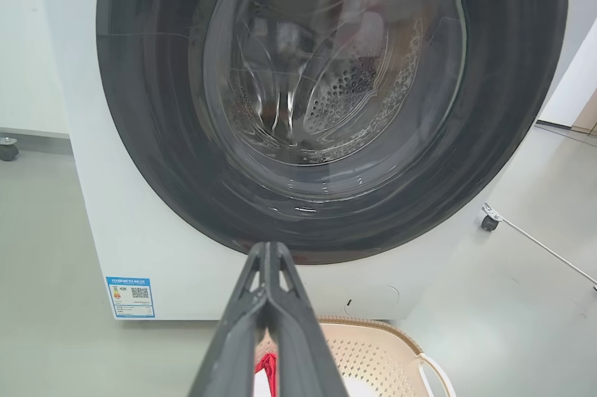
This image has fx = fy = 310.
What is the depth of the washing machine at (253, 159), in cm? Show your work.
Actual size ≈ 54.4 cm
Endpoints: (75, 159), (507, 159)
Size in the image = 507 - 75 = 432 px
Distance = focal length × actual size / size in the image = 310 × 54.4 / 432 = 39.0 cm
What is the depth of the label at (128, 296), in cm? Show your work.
Actual size ≈ 7.0 cm
Endpoints: (110, 297), (151, 296)
Size in the image = √((151 - 110)² + (297 - 296)²) = 41 px
Distance = focal length × actual size / size in the image = 310 × 7.0 / 41 = 52.9 cm
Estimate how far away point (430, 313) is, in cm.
76.0
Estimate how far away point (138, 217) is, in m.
0.425
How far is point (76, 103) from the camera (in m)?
0.320
